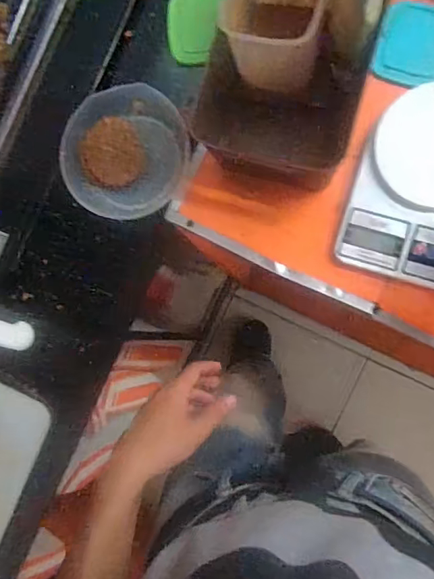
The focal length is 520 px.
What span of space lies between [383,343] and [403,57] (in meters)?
0.850

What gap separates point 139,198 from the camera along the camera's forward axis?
65.0 centimetres

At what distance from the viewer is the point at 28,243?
26.69 inches

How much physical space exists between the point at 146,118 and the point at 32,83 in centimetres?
13.2

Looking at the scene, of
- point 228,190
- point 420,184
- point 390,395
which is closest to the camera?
point 420,184

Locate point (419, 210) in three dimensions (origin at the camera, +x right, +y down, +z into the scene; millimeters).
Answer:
(226, -87, 577)

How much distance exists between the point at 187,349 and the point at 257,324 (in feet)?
0.685

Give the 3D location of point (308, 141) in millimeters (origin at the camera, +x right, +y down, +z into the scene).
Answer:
(108, -171, 613)

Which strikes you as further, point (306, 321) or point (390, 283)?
point (306, 321)

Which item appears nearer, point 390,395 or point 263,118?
point 263,118

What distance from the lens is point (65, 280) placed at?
69.3 cm

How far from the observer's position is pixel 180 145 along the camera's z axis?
0.635 m

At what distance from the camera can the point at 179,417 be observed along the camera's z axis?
47.0cm

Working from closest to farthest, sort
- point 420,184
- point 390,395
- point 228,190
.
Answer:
point 420,184 < point 228,190 < point 390,395

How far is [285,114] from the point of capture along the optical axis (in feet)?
2.002

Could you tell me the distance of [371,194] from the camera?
0.590 metres

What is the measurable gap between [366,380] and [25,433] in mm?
963

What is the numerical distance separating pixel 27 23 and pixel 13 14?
14 millimetres

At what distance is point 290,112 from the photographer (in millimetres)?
608

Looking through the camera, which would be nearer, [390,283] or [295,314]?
[390,283]

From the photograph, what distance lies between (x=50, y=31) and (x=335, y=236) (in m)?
0.376

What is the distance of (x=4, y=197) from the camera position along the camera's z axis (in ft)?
2.133

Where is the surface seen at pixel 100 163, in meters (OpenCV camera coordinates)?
(-0.142, -0.152, 0.641)
